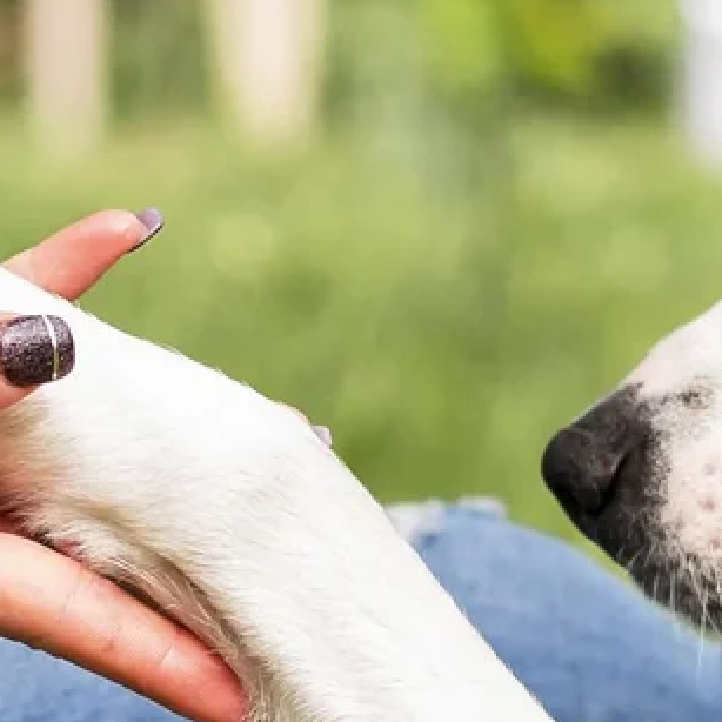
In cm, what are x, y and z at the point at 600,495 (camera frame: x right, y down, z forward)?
(23, 13, 203)

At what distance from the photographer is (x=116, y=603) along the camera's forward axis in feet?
4.70

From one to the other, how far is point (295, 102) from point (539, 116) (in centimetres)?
136

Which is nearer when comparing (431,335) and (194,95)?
(431,335)

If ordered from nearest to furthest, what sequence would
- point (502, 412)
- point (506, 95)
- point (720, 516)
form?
point (720, 516) → point (502, 412) → point (506, 95)

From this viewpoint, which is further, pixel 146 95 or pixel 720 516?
pixel 146 95

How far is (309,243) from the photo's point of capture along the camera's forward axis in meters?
5.79

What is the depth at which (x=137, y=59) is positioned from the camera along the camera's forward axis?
39.7 ft

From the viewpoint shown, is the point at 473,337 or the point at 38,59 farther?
the point at 38,59

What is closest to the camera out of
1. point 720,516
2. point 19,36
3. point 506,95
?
point 720,516

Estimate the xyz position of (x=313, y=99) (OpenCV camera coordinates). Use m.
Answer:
(-0.25, -1.40, 11.22)

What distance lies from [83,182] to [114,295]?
7.40 feet

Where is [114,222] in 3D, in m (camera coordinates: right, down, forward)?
(-0.20, -0.11, 1.66)

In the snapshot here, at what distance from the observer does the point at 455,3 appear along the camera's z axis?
11.6 m

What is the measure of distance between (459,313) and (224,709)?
149 inches

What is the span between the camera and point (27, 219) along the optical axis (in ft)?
19.6

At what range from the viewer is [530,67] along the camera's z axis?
12.0 m

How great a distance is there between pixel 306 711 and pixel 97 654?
15 cm

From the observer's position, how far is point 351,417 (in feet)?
13.8

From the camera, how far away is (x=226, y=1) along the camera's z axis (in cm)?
1107

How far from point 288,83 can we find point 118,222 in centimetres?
926

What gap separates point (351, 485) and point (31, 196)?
16.6 ft

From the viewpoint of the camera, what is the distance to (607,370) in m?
4.85
